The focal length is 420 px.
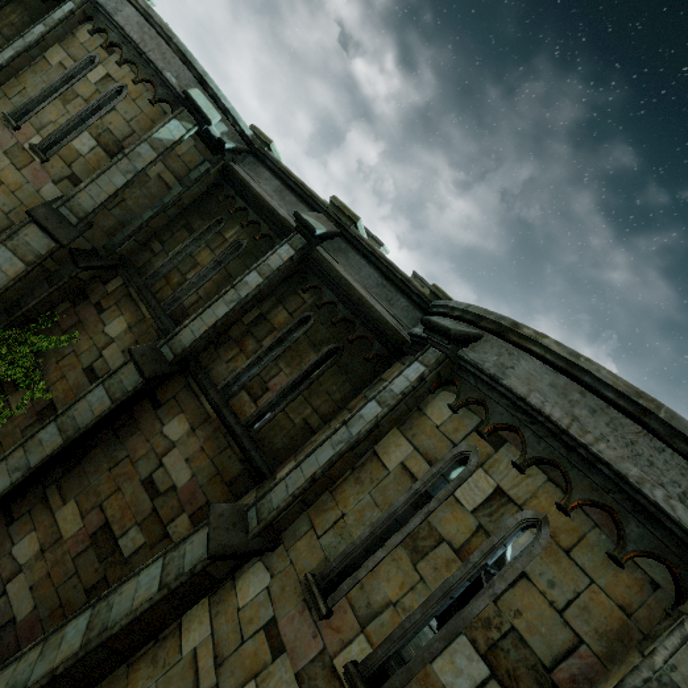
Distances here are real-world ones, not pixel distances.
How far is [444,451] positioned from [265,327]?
16.4 feet

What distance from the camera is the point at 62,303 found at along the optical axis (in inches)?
407

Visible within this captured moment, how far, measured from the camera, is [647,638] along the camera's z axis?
3985 mm

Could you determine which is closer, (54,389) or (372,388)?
(372,388)

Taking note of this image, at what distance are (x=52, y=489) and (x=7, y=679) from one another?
3347 millimetres

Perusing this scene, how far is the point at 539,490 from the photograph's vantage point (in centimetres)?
478

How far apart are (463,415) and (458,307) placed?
194cm

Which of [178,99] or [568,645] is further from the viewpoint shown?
[178,99]

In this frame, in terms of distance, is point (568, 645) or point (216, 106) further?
point (216, 106)

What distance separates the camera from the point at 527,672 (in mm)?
4208

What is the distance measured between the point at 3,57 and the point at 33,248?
190 inches

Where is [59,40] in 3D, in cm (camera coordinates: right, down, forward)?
(-696, -746, 975)

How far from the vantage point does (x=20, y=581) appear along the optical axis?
813 cm

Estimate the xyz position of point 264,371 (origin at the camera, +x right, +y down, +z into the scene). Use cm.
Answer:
(-167, 54, 885)

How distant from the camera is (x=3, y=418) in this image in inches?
367

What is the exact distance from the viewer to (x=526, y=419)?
5.16 metres

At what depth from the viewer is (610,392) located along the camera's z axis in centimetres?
466

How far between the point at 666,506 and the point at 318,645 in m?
3.87

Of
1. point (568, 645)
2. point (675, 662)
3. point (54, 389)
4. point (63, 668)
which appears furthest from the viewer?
point (54, 389)

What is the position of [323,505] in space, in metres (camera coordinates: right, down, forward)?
(-0.29, 2.24, 6.10)

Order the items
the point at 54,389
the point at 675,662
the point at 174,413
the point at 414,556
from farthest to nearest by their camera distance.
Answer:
the point at 54,389, the point at 174,413, the point at 414,556, the point at 675,662

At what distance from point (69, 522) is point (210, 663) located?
4.80 metres

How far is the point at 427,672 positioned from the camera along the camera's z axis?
14.6 ft
